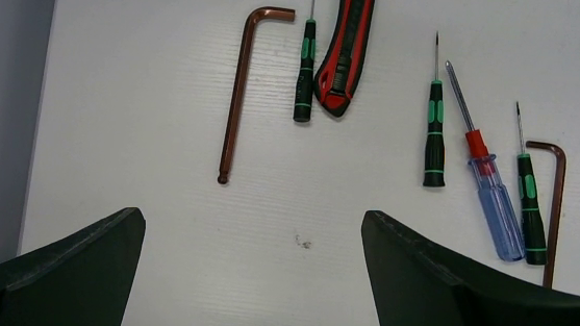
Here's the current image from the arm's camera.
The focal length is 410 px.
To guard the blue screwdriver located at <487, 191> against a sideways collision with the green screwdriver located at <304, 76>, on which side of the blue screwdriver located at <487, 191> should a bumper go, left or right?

left

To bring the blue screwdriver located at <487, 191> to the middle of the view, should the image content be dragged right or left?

left

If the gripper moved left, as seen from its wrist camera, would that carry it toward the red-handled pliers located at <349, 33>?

no

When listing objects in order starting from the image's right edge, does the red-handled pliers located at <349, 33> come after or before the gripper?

before

